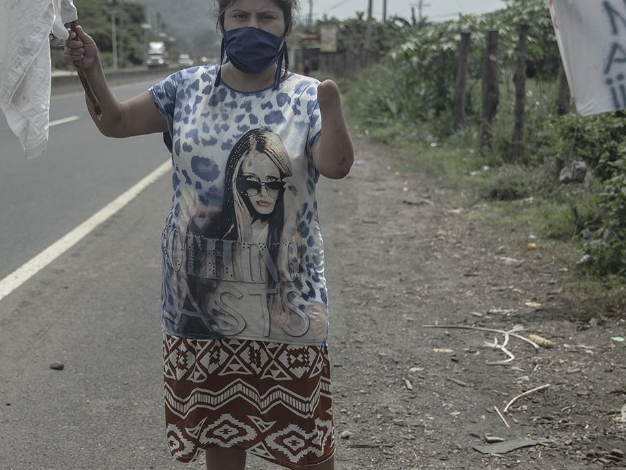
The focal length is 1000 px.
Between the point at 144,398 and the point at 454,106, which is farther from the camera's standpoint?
the point at 454,106

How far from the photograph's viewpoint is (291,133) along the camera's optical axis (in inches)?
106

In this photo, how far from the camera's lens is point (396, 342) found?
17.4ft

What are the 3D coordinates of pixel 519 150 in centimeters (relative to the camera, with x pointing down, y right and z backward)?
(-99, 238, -1185)

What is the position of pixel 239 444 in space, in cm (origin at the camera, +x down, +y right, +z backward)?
(60, -22, -292)

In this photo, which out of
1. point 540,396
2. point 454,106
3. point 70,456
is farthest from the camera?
point 454,106

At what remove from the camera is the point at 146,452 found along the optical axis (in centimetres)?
380

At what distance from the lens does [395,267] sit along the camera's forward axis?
728 cm

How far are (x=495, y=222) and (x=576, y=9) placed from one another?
3.60 meters

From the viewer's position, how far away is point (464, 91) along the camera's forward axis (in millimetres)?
15325

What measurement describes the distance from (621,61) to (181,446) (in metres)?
3.65

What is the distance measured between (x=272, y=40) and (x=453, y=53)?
15499 mm

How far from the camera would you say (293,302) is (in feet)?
9.13

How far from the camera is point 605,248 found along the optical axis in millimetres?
6597

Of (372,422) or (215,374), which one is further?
(372,422)

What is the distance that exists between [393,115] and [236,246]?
712 inches

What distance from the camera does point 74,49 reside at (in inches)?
107

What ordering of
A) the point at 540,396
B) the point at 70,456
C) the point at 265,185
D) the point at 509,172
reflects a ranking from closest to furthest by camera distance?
the point at 265,185
the point at 70,456
the point at 540,396
the point at 509,172

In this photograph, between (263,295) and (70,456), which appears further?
(70,456)

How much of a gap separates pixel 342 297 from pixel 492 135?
7170 millimetres

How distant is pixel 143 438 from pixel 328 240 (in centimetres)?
447

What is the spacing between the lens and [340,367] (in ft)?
15.8

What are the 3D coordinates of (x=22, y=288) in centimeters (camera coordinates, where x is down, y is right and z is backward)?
(33, -179, -612)
